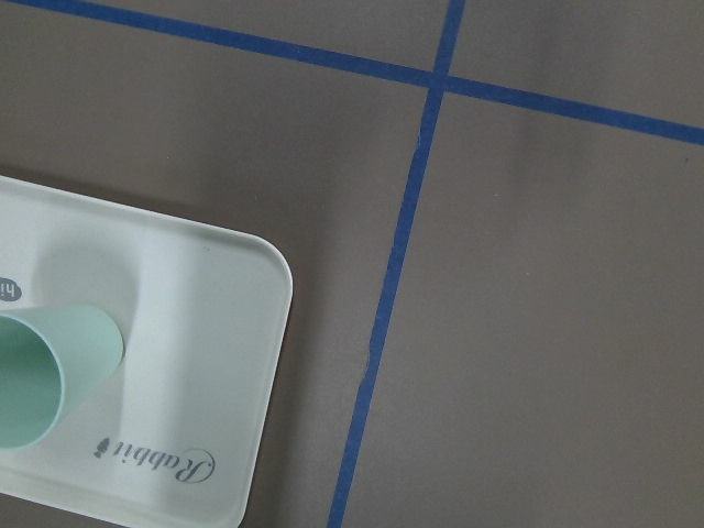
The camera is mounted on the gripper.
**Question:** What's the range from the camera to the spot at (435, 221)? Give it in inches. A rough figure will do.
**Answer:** approximately 13 in

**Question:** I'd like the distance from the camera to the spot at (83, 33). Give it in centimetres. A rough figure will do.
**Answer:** approximately 34 cm

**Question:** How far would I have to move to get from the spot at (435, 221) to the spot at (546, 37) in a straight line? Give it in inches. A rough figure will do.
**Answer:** approximately 5 in

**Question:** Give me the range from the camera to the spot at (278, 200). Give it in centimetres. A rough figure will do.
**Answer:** approximately 34 cm

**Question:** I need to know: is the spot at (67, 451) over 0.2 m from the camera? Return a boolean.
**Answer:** true

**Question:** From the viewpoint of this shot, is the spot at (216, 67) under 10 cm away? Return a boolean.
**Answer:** false

